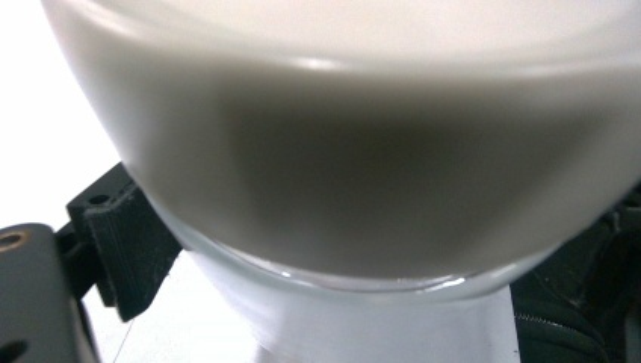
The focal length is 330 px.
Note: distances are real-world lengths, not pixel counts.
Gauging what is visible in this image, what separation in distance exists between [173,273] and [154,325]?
0.090ft

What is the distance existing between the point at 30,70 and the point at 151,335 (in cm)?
22.8

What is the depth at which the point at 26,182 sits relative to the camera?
0.649 ft

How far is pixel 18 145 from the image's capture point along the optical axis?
0.692ft

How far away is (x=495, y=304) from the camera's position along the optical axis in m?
0.18

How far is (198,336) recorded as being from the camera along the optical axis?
0.16m

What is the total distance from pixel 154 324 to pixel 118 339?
1.7cm

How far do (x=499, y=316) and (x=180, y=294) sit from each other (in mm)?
174

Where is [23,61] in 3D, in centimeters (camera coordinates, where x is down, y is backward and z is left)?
(-9.3, -25.3, 23.0)

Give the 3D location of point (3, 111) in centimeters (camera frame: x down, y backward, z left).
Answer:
(-4.9, -22.4, 21.8)

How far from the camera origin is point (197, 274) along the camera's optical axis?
18.0 cm

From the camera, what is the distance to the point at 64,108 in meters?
0.23

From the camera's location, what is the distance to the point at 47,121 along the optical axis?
0.733 feet

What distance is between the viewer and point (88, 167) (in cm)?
20.8

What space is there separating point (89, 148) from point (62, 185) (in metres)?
0.03

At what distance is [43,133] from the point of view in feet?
0.71

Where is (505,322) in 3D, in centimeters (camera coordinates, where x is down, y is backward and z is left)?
(7.8, -17.9, -10.2)

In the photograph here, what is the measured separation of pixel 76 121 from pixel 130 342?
157 millimetres
